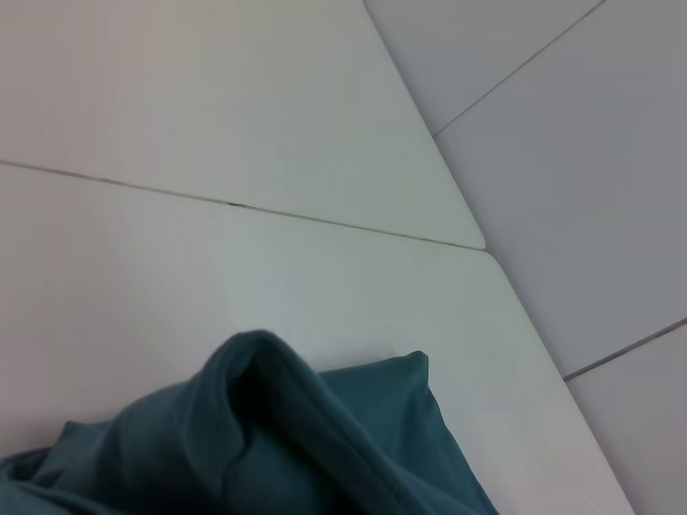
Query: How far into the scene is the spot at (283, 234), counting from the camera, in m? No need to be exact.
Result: 0.55 meters.
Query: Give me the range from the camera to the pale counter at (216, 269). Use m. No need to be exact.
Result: 0.46 meters.
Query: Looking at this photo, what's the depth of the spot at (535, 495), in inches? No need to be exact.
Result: 24 inches.
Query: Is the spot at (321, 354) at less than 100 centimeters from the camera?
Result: Yes.
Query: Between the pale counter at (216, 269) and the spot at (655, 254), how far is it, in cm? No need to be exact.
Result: 57 centimeters.
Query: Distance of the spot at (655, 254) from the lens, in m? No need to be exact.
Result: 0.78 meters.
